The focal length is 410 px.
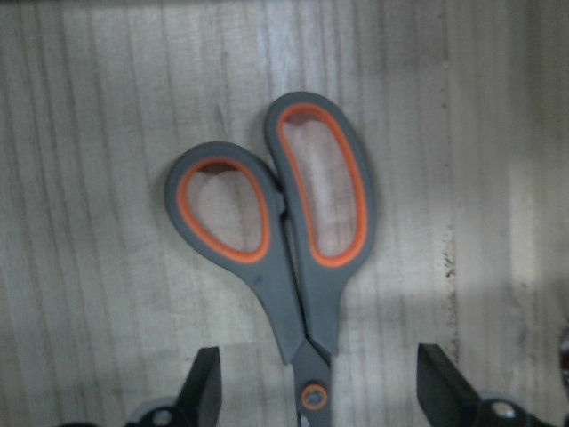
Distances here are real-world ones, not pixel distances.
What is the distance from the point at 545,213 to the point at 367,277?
0.231 feet

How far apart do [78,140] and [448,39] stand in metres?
0.149

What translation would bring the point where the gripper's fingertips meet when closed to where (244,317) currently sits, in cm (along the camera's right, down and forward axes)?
(-2.9, -1.6, 1.0)

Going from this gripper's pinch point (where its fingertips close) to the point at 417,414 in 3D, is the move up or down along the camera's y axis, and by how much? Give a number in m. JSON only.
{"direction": "down", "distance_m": 0.031}

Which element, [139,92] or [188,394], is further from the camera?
[139,92]

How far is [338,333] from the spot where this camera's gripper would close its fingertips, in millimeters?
18

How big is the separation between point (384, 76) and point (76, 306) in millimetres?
152

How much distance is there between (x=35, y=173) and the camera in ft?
0.509

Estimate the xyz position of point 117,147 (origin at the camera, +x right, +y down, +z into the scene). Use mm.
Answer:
(-66, -24, 157)

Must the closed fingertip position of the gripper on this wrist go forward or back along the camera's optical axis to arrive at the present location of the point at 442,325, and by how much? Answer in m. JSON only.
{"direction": "forward", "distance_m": 0.019}

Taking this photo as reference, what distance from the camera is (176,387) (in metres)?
0.169

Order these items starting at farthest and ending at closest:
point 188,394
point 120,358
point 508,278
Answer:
point 120,358
point 508,278
point 188,394

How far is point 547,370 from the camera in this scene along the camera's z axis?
135 millimetres

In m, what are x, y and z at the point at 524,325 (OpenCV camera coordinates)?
(0.081, 0.040, 0.142)

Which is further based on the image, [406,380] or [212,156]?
[406,380]

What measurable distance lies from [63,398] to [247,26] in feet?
0.540

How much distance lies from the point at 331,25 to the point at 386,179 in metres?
0.064

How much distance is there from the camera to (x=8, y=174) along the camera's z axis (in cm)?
15.4

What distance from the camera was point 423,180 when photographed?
170mm

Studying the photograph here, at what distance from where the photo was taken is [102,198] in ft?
0.521

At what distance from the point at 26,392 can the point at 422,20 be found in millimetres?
216

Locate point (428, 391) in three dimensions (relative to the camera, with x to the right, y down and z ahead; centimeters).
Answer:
(4.6, 6.0, 13.7)

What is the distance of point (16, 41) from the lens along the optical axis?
14.9 cm

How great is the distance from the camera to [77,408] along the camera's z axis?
16.6cm

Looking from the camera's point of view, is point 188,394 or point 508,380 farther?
point 508,380

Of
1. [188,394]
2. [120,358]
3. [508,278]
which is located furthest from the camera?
[120,358]

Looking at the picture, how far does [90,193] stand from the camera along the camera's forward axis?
158 millimetres
